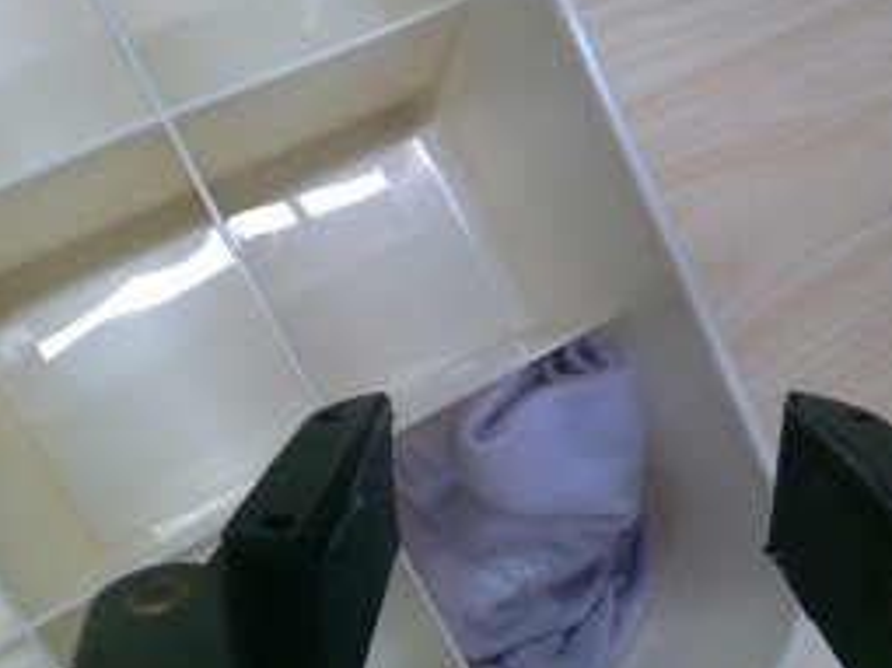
I'd like to know the width of the crumpled lilac cloth at column 550, row 508. (in meters) Answer: 0.047
